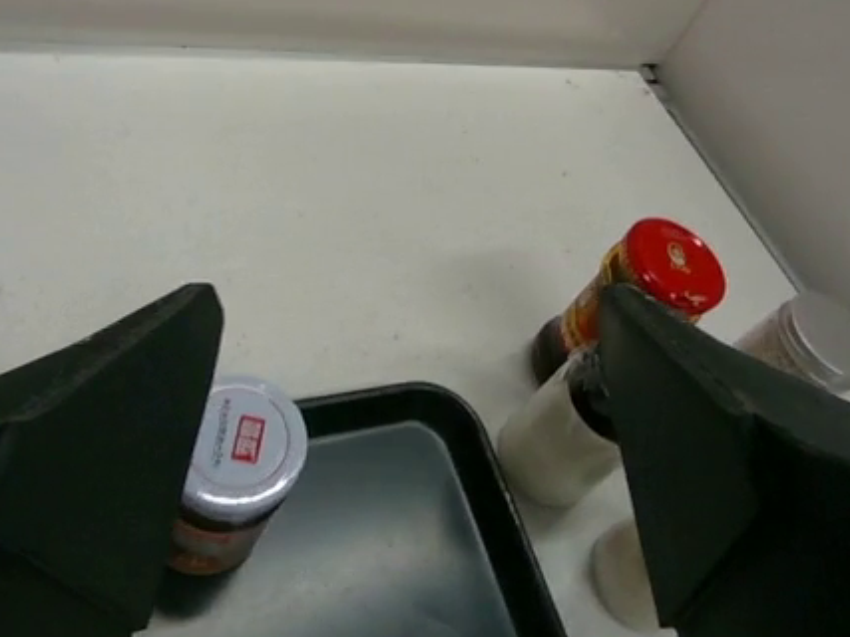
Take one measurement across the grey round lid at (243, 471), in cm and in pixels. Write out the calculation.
True size ≈ 6.1 cm
Edge pixels: (230, 522), (268, 382)
Size in pixels = sqrt((268 - 230)^2 + (522 - 382)^2) = 145 px
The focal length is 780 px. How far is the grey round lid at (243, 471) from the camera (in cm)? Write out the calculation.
Distance = focal length * true size / size in pixels = 780 * 6.1 / 145 = 32.8 cm
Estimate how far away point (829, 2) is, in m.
0.720
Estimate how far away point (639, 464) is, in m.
0.119
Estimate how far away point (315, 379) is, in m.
0.468
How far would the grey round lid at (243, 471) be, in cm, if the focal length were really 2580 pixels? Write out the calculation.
Distance = focal length * true size / size in pixels = 2580 * 6.1 / 145 = 108.5 cm
